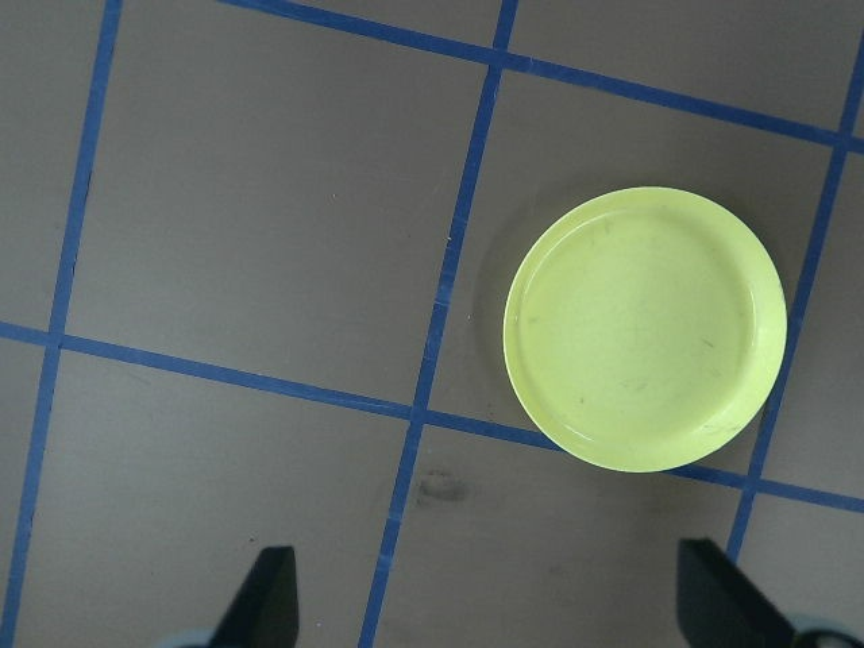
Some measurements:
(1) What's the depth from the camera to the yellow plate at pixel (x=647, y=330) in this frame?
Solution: ~415 mm
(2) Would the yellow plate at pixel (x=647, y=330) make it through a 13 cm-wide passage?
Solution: No
